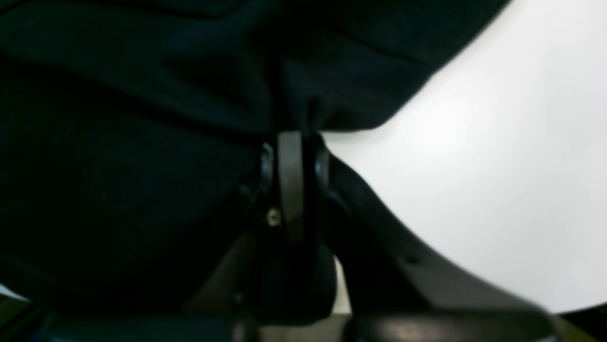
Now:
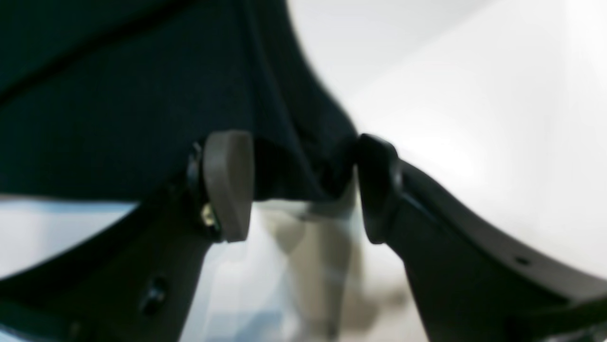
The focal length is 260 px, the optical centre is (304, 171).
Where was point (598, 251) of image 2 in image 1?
out of view
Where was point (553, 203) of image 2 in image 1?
out of view
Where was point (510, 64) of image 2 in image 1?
out of view
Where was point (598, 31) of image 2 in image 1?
out of view
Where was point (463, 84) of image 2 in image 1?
out of view
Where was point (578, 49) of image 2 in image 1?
out of view
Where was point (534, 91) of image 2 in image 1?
out of view
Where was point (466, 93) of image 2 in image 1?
out of view
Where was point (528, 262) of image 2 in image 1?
on the gripper
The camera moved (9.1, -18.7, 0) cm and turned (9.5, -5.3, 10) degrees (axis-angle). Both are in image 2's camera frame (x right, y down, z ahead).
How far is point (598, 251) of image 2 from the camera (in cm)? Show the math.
Match in image 1: out of view, so can't triangulate
Estimated depth ≈ 12.6 cm
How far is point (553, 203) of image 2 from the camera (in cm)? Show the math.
Match in image 1: out of view, so can't triangulate
Estimated depth ≈ 12.8 cm
